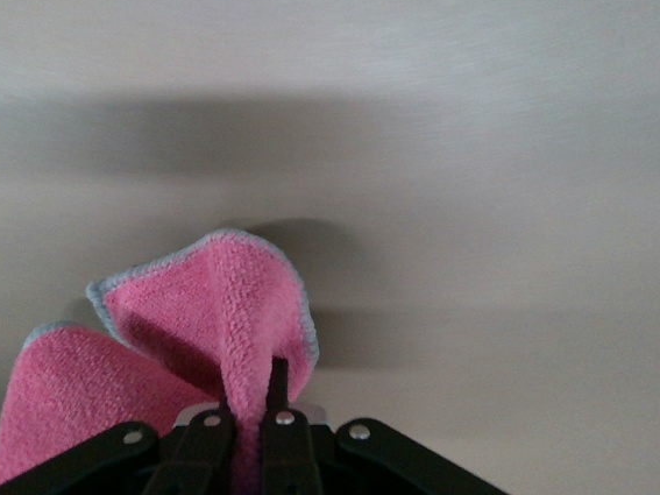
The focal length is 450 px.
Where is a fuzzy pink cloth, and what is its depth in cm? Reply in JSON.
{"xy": [206, 315], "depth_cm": 15.8}
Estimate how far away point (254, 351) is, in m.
0.13
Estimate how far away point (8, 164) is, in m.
0.18
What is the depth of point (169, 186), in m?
0.17
